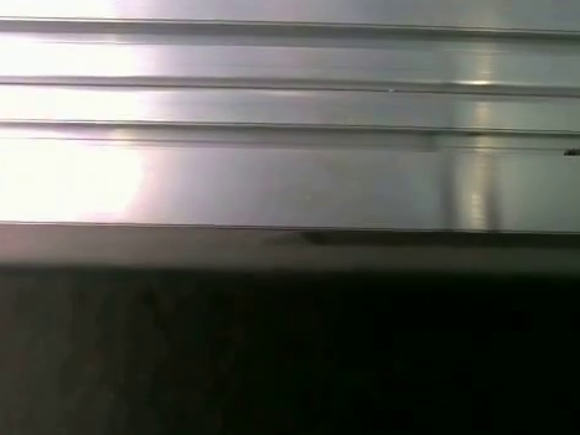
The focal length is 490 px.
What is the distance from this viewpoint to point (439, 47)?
0.636ft

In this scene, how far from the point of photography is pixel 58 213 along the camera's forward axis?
0.202 m

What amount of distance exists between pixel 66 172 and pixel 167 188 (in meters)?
0.041

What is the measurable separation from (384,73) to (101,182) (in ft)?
0.401

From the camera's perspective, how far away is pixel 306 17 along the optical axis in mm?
193

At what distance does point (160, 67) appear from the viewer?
198mm

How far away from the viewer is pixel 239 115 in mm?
199

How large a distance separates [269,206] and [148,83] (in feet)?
0.227

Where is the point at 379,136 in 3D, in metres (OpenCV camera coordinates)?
(0.037, -0.033, 0.198)

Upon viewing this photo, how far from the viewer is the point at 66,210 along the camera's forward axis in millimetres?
202

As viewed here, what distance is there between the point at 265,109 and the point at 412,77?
0.060 meters

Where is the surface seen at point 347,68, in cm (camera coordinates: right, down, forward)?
(2.3, -6.0, 19.6)

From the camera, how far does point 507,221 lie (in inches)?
7.68

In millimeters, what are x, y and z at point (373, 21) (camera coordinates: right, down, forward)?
(33, -78, 193)

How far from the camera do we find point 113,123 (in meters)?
0.201

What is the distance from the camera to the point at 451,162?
197 millimetres

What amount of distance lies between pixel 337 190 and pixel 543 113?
9.0cm
